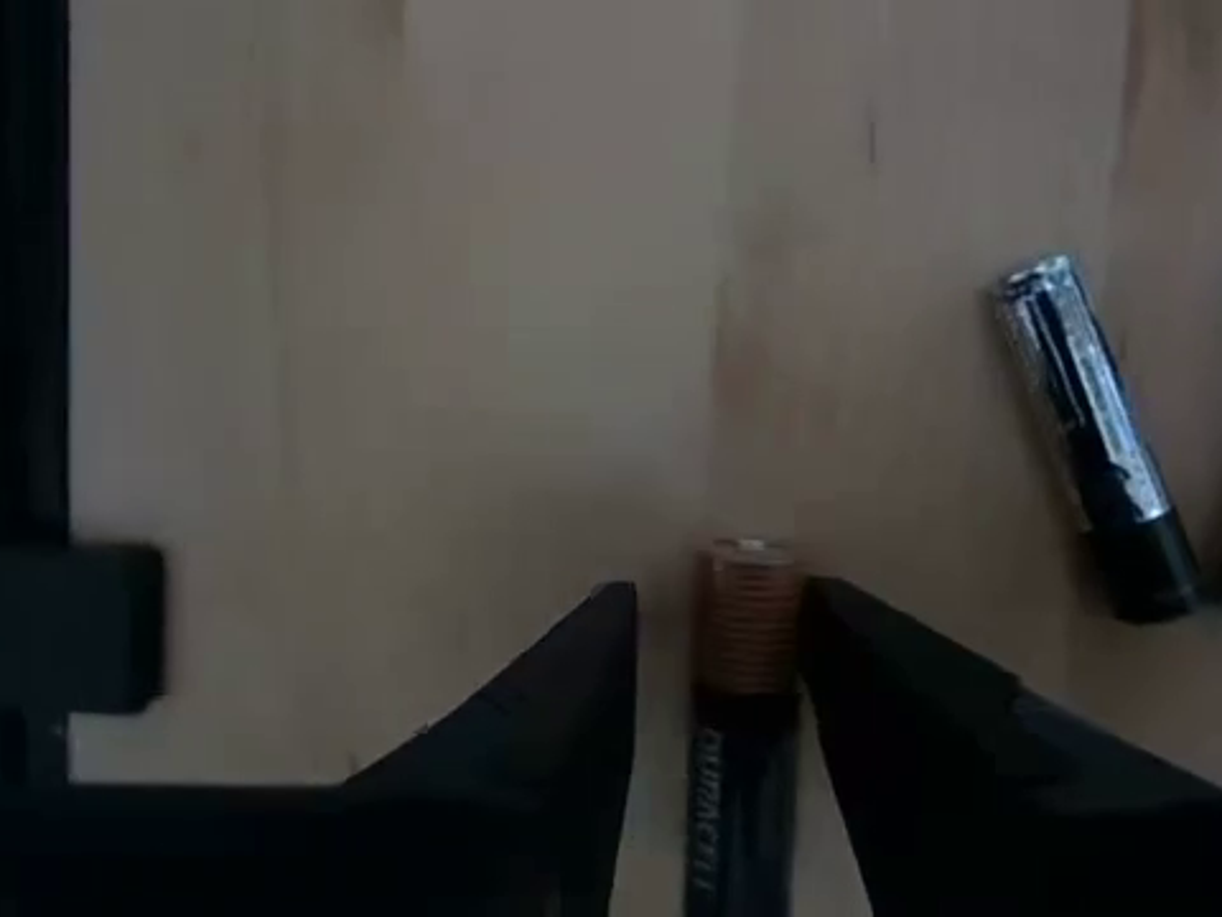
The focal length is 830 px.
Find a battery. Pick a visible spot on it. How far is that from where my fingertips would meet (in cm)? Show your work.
Where the fingertips would meet: pixel (718, 606), depth ≈ 10.9 cm
Battery: pixel (1131, 526), depth ≈ 8.6 cm
Forward = object depth - fingertip depth = 8.6 - 10.9 = -2.3 cm
Right of the fingertips ≈ 4.1 cm
Down from the fingertips ≈ -1.2 cm
Distance = sqrt(forward^2 + right^2 + down^2) = sqrt((-2.3)^2 + 4.1^2 + (-1.2)^2) = 4.9 cm
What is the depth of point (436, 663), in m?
0.109
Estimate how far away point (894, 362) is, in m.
0.094
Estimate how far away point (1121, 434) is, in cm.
8.6
